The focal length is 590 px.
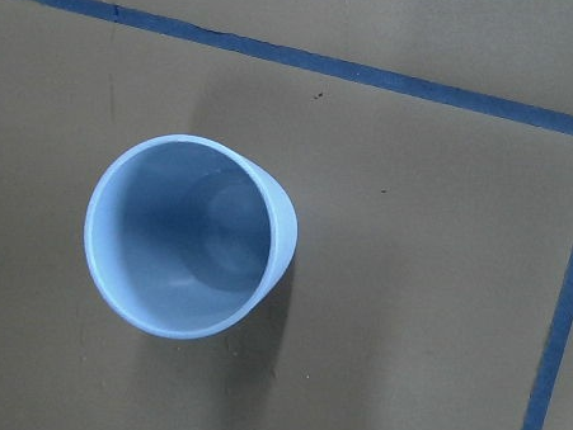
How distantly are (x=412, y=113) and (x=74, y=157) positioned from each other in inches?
7.74

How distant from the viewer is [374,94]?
0.318 meters

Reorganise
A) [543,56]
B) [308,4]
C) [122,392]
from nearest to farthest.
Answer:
[543,56], [308,4], [122,392]

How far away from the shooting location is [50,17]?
355 mm

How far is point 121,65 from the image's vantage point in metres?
0.347

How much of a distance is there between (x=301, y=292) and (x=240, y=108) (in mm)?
109

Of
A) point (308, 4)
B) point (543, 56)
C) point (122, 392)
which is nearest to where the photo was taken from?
point (543, 56)

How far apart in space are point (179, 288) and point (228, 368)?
0.073 m

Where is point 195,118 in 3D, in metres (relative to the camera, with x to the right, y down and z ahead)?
(-0.052, -0.055, 0.338)

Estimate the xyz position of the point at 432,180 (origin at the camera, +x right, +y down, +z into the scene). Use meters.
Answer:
(0.079, -0.019, 0.312)

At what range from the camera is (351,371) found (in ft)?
1.054

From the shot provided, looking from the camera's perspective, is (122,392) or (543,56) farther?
(122,392)

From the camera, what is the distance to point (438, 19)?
1.018ft

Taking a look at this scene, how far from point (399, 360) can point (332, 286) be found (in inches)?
2.14

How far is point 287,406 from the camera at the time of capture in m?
0.329

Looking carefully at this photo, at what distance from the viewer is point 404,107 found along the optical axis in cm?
31.5

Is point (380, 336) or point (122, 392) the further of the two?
point (122, 392)

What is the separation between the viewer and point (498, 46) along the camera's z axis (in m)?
0.304

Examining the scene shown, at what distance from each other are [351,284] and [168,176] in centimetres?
11.5

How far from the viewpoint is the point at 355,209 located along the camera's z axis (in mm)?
320

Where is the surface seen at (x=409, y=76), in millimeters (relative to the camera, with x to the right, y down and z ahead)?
(67, -75, 313)

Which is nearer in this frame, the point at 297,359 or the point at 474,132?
the point at 474,132

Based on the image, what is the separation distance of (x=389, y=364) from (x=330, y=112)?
0.142 meters
